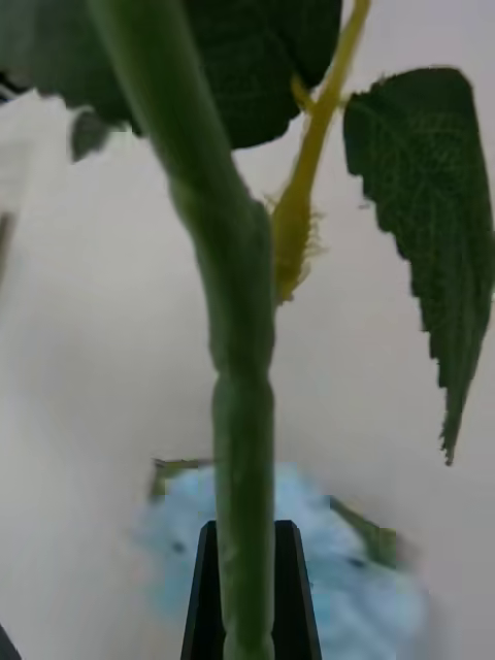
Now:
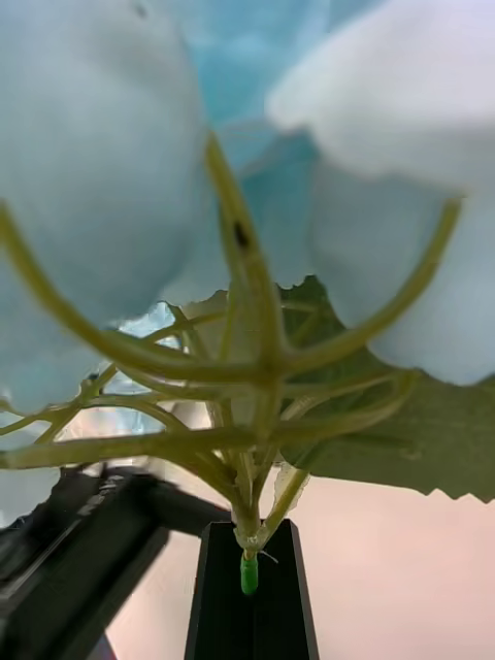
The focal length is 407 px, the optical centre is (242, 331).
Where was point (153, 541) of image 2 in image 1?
out of view
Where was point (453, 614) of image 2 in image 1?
[133, 418]
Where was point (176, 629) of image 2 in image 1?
out of view
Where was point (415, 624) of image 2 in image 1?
[116, 436]
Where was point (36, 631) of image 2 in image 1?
out of view
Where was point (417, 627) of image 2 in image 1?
[117, 437]
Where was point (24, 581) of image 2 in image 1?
out of view
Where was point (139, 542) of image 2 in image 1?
out of view
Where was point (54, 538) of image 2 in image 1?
out of view
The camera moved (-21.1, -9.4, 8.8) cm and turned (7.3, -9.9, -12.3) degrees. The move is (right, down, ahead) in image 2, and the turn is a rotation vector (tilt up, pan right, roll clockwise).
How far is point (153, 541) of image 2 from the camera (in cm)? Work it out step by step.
Match in image 1: out of view, so can't triangulate
Depth: about 25.8 cm
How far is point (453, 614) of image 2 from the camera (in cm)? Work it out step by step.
Match in image 1: (133, 418)
Lens distortion: small
Without the rotation = (133, 418) rotated by (-7.3, 9.9, 12.3) degrees = (182, 452)
Disparity in x = 182 - 453 = -271 px
Pixels from centre = 182 - 242 = -60 px
Depth = (focal length * move right - pixels from centre * move ahead) / disparity = (407 * (-21.1) - (-60) * 8.8) / (-271) = (-8587.7 - (-528)) / (-271) = -8059.7 / (-271) = 29.7 cm
